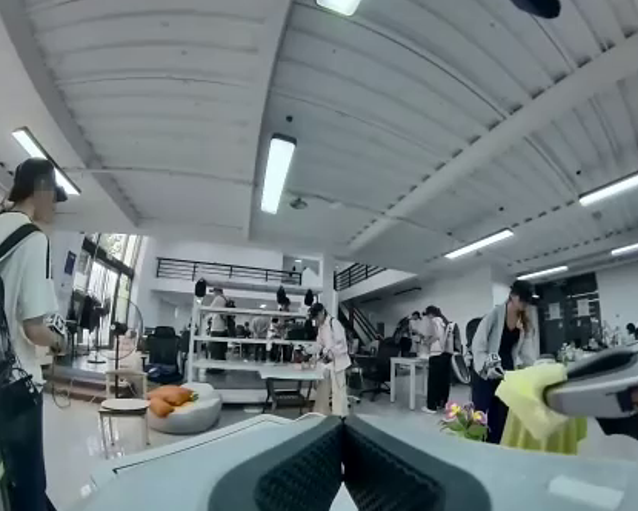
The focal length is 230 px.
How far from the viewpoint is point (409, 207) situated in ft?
9.312

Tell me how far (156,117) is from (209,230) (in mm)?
2179

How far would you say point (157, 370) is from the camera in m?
2.588

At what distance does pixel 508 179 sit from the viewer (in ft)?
7.245

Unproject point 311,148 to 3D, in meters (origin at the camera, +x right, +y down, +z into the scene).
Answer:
(-0.085, -1.060, 2.276)

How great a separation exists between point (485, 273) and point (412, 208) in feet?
10.105

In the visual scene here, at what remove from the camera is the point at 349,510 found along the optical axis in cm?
23.6

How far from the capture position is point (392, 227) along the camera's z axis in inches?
141.87

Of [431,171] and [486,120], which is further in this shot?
[431,171]

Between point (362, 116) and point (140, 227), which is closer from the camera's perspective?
point (362, 116)

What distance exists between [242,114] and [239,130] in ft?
0.590

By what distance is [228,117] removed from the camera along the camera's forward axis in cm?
190.3

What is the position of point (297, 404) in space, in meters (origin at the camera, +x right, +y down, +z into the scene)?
(-0.285, 1.721, 2.362)

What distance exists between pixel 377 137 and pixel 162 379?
3823 millimetres

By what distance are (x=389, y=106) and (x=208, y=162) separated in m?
1.867

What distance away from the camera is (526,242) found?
3.373 m

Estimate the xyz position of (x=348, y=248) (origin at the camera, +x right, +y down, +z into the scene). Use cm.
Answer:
(54.0, -13.7, 433.0)

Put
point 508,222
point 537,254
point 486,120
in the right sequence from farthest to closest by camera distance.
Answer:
point 537,254 > point 508,222 > point 486,120

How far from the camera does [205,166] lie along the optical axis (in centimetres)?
247.9

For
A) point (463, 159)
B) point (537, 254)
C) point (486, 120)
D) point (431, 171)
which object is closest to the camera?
point (486, 120)

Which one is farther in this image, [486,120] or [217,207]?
[217,207]

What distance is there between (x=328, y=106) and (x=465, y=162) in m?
1.383

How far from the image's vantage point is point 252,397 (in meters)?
2.865
